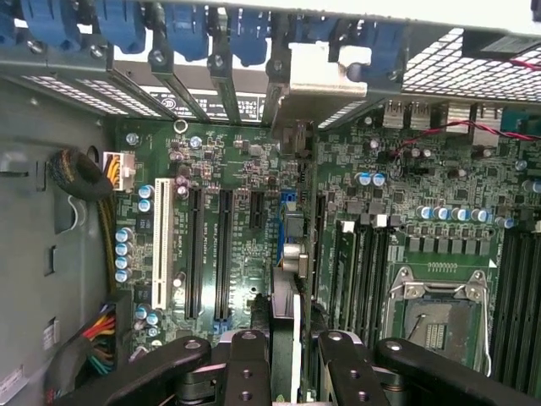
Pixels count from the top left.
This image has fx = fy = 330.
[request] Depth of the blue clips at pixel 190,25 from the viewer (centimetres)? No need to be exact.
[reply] 10 cm
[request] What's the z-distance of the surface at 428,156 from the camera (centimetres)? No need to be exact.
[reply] 22 cm
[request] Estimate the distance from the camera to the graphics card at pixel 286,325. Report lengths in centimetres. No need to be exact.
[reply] 13 cm
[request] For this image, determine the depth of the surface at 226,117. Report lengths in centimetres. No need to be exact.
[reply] 20 cm
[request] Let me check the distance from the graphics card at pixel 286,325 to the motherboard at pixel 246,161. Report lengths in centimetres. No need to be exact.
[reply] 13 cm
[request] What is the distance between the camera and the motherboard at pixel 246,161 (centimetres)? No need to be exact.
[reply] 22 cm
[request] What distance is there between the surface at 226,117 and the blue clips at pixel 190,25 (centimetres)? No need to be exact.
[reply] 10 cm
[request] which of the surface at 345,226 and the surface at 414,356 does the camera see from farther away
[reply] the surface at 345,226
